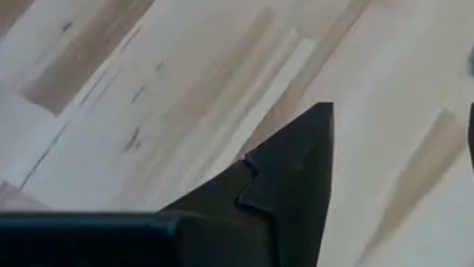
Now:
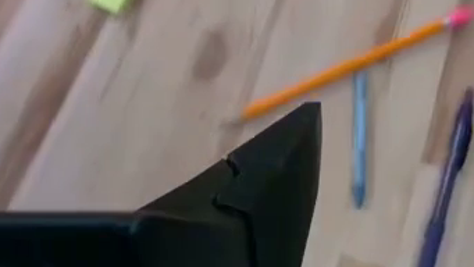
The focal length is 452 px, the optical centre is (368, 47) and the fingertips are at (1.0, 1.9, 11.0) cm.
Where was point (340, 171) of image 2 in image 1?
[467, 36]
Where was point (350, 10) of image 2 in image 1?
out of view
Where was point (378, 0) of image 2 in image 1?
out of view
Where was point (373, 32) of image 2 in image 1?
out of view
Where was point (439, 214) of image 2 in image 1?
out of view
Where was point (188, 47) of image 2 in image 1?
out of view
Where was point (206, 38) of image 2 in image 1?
out of view
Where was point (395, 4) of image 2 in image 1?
out of view
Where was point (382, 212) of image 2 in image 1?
out of view
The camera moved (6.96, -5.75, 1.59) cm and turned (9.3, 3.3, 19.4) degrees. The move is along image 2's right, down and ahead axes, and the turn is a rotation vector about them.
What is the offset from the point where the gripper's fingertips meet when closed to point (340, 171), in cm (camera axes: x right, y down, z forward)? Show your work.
Match in image 1: (467, 36)
Lens distortion: small
Without the rotation = (467, 36) rotated by (-9.3, -3.3, -19.4) degrees = (444, 80)
Disparity in x = 444 - 340 = 104 px
Pixels from centre = 444 - 368 = 76 px
Depth = (focal length * move right - pixels from centre * move ahead) / disparity = (452 * 6.96 - 76 * 1.59) / 104 = (3145.92 - 120.84) / 104 = 3025.08 / 104 = 29.1 cm
Right of the camera = (x - centre x) * depth / focal length = (340 - 368) * 29.1 / 452 = -1.8 cm
Down from the camera = (y - centre y) * depth / focal length = (171 - 47) * 29.1 / 452 = 8.0 cm
From the fingertips = (right, down, depth) - fingertips = (-1.8, 8.0, 29.1) - (1.0, 1.9, 11.0) = (-2.8, 6.1, 18.1) cm
Is that point where the fingertips would close? no
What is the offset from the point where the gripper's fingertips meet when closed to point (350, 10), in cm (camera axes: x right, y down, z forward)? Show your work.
Match in image 1: out of view, so can't triangulate
Depth by eye: about 32.0 cm
Right of the camera = (x - centre x) * depth / focal length = (350 - 368) * 32.0 / 452 = -1.3 cm
Down from the camera = (y - centre y) * depth / focal length = (10 - 47) * 32.0 / 452 = -2.6 cm
From the fingertips = (right, down, depth) - fingertips = (-1.3, -2.6, 32.0) - (1.0, 1.9, 11.0) = (-2.3, -4.5, 21.0) cm
Is that point where the fingertips would close? no
